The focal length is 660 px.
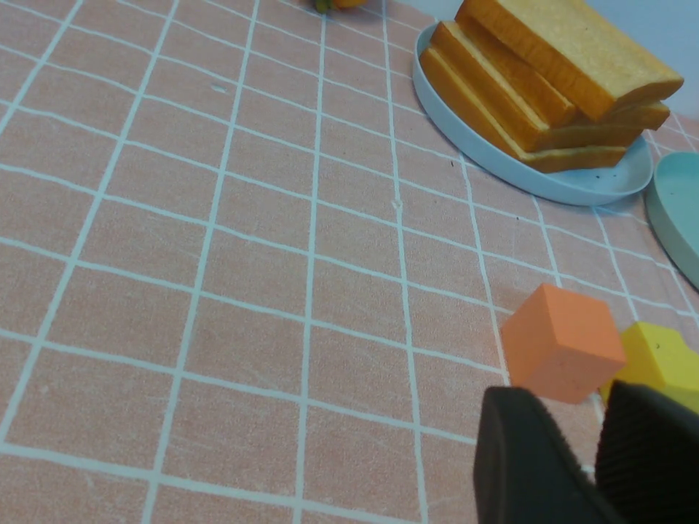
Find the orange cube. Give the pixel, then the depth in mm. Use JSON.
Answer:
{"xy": [562, 343], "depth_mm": 292}

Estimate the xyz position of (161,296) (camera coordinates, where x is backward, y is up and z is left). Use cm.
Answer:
(-26.1, -1.4, 7.6)

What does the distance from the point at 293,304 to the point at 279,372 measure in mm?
39

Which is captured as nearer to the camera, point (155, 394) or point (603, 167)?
point (155, 394)

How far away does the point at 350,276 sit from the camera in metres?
0.321

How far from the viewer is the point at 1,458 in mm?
193

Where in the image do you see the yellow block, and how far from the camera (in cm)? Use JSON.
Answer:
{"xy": [668, 364], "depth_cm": 30.8}

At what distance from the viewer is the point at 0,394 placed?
20.5 cm

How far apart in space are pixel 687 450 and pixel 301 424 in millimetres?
170

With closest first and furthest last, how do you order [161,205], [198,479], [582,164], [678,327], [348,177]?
[198,479] < [161,205] < [348,177] < [678,327] < [582,164]

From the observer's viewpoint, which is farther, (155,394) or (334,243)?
(334,243)

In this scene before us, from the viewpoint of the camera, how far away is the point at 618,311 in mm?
406

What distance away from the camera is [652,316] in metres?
0.419

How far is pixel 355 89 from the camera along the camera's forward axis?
1.487 feet

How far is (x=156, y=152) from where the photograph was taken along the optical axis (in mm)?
318

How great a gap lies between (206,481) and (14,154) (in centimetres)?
16.4

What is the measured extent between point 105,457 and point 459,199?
0.906 feet

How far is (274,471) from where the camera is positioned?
23.2cm

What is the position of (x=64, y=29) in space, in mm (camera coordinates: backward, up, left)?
(-353, 126, 155)
